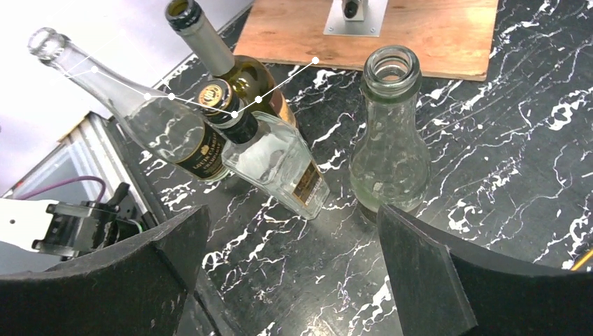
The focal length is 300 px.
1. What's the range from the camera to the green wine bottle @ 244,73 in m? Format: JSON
{"value_m": 0.301}
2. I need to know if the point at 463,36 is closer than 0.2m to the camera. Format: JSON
{"value": false}
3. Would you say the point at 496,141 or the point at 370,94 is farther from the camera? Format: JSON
{"value": "point at 496,141"}
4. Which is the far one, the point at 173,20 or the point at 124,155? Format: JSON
{"value": "point at 124,155"}
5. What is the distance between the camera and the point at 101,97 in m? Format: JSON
{"value_m": 0.322}
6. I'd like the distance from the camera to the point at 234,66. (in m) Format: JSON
{"value_m": 0.294}
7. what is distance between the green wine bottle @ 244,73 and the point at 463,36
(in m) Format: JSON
{"value_m": 0.373}
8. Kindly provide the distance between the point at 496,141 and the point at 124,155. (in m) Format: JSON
{"value_m": 0.647}
